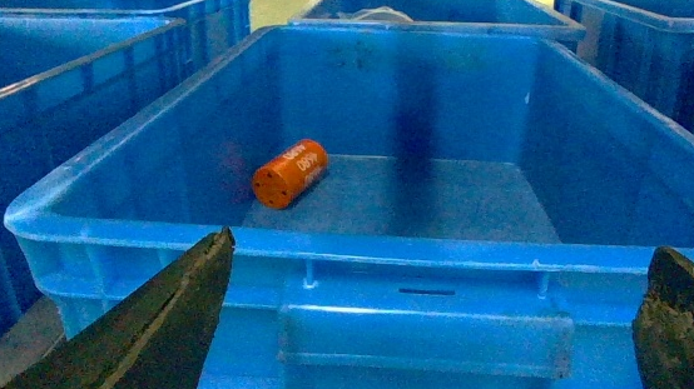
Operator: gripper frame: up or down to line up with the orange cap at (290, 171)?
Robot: down
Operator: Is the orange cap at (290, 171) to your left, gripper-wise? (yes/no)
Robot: Yes
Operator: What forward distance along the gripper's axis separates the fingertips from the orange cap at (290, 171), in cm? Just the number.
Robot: 33
